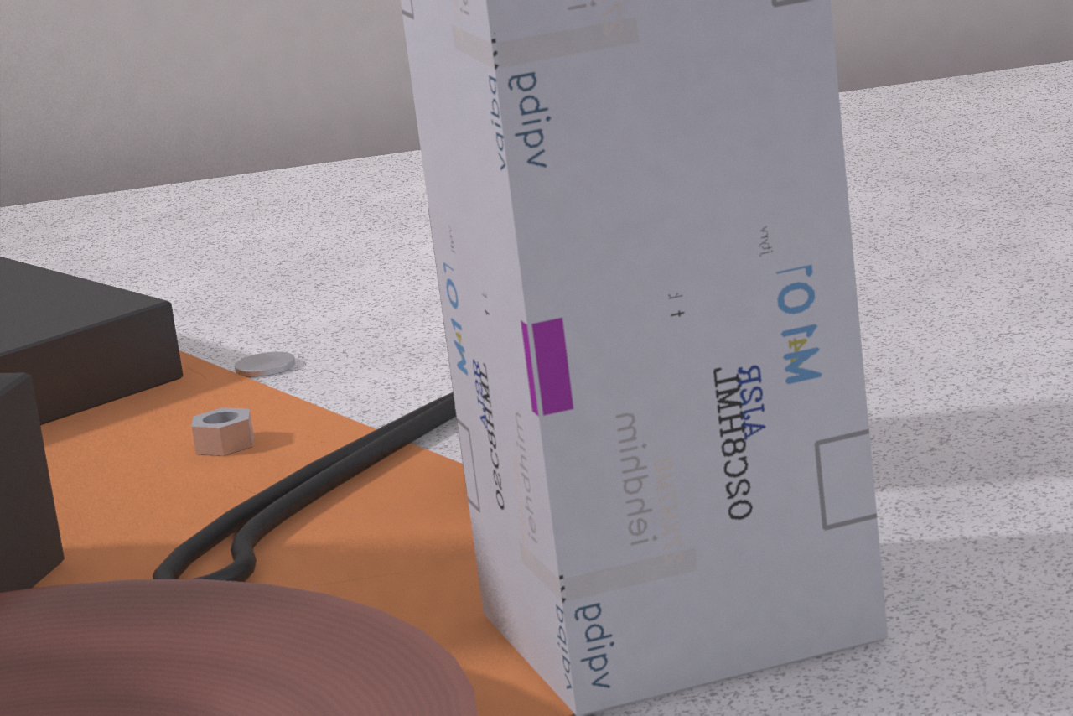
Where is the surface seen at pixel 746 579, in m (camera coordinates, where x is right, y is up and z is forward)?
(0.045, -0.047, 0.604)

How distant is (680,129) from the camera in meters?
0.574

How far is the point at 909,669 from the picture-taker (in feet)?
1.984

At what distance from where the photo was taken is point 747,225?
58.4cm

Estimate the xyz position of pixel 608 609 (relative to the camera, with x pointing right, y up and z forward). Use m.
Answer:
(0.015, -0.052, 0.596)

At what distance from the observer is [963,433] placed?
74.2 cm

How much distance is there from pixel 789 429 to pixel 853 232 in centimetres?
35.0

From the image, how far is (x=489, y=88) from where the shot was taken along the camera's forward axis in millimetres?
565

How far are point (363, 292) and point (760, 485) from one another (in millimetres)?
362

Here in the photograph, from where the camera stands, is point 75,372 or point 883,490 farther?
point 75,372

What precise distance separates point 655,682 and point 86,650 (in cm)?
13.1

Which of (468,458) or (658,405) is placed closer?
(658,405)

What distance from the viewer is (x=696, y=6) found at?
569mm

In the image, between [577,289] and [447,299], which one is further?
[447,299]

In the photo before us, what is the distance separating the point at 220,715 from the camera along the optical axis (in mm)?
609

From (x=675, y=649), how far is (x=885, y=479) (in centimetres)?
13.0

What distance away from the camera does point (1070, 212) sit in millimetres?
932
